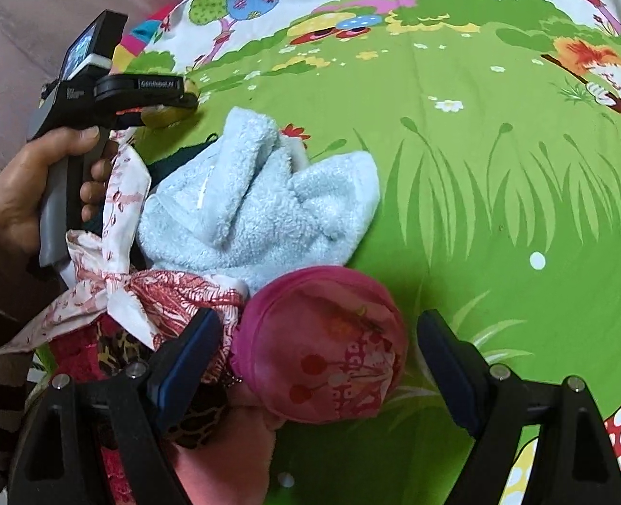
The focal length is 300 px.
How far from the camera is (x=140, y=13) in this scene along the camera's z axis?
0.351m

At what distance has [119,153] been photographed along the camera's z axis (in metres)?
0.160

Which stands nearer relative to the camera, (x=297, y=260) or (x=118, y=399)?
(x=118, y=399)

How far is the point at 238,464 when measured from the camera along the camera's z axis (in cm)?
9.6

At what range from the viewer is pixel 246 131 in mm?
134

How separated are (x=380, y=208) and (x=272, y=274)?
73 millimetres

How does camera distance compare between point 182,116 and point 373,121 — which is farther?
point 182,116

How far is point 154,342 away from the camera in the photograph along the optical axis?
0.339ft

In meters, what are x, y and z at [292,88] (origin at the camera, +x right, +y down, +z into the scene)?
(-0.017, -0.147, 0.236)

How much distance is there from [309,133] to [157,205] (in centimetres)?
11.9

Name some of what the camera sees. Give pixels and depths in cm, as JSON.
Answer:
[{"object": "light-blue towel", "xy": [256, 200], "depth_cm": 13.0}, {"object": "sponge", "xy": [162, 117], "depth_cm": 27.3}, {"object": "pink cloth", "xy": [219, 467], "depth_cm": 9.3}, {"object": "red-and-white patterned cloth", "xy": [123, 277], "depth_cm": 13.2}]

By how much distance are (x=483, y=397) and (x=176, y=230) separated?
15.5cm

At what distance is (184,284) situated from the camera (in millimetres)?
127

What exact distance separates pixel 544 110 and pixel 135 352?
291 millimetres

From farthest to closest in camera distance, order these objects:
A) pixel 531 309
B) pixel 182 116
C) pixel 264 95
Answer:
pixel 182 116 > pixel 264 95 > pixel 531 309

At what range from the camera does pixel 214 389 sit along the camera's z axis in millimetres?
106

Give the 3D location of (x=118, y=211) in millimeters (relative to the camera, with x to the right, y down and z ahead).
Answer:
(-108, -21, 140)

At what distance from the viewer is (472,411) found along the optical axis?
6.3cm
